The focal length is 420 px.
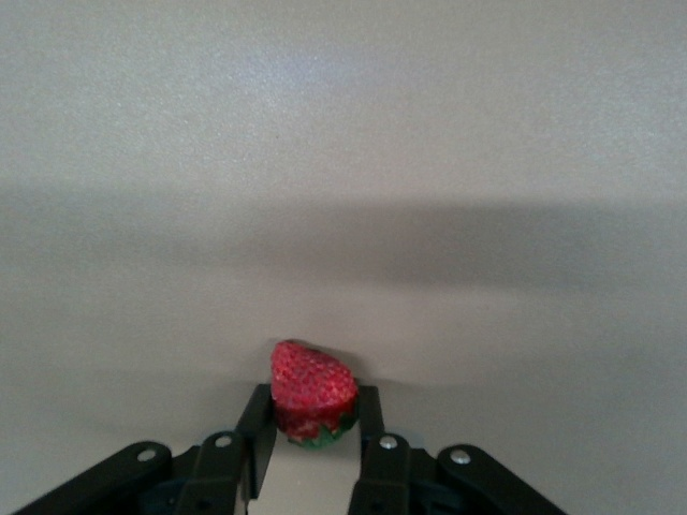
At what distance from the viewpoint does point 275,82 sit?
5.47 inches

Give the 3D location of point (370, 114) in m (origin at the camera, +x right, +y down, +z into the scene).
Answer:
(0.008, -0.049, 0.139)

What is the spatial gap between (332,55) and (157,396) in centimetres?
14.5

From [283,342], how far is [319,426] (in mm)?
33

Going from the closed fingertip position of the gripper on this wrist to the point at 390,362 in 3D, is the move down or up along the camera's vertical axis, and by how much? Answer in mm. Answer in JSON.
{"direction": "up", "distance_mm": 21}

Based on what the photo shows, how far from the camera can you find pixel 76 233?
15.4 centimetres

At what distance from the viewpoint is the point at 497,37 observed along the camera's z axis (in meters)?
0.132

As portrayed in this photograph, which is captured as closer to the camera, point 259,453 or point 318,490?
point 259,453

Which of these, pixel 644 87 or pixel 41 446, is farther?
pixel 41 446

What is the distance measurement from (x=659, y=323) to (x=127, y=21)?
21.3cm

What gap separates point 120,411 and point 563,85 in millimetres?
204

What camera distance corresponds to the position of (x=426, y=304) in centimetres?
15.2

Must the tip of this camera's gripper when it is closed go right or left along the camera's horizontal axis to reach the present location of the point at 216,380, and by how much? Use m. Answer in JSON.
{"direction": "left", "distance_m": 0.040}

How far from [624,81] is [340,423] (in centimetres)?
14.6

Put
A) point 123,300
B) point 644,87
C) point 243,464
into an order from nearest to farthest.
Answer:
point 243,464
point 644,87
point 123,300

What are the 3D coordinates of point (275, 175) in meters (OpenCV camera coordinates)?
(-0.025, -0.029, 0.145)

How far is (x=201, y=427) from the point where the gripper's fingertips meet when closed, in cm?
4.9

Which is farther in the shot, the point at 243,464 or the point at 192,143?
the point at 192,143

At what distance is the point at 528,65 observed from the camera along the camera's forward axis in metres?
0.133

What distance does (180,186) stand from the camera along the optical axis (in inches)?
5.83

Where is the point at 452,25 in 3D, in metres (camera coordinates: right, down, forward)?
(0.034, -0.075, 0.132)

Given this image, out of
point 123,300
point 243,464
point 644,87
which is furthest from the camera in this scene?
point 123,300

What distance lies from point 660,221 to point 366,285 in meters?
0.103

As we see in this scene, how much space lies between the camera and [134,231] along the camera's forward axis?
0.153 m

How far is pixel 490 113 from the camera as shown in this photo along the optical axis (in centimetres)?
13.7

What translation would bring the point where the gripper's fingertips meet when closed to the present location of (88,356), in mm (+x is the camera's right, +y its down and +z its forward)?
(-92, -21, 0)

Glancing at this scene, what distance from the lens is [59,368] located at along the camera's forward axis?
0.544ft
